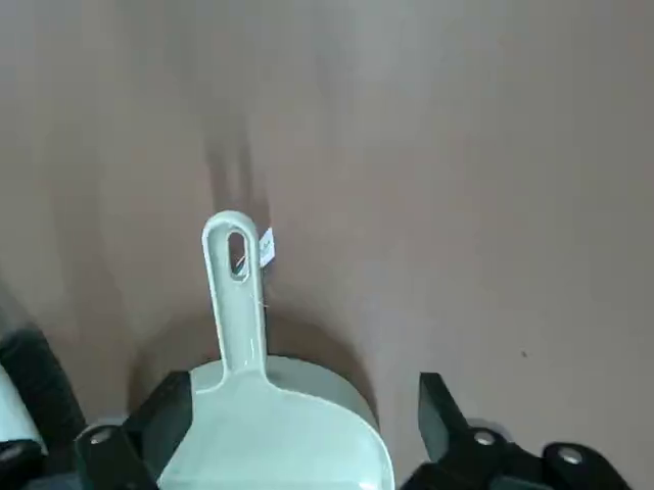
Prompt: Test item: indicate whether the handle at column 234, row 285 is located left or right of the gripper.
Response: Should be left.

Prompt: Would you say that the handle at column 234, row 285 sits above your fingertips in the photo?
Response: Yes.

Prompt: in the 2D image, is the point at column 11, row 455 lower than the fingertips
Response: Yes.

